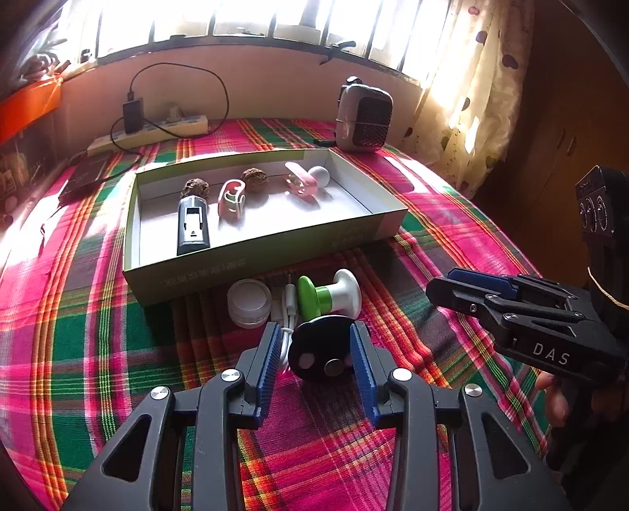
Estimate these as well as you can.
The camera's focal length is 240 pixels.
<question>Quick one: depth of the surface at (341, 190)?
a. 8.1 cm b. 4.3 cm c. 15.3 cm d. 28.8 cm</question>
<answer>d</answer>
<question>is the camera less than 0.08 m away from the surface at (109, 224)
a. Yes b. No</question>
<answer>b</answer>
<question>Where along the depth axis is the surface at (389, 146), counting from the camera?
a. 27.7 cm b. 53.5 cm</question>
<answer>b</answer>
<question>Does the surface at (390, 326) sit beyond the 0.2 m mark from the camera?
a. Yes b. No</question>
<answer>b</answer>
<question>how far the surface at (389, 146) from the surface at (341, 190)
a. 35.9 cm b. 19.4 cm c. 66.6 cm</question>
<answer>a</answer>
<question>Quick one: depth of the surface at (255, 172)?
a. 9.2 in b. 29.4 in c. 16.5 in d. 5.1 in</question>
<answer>a</answer>
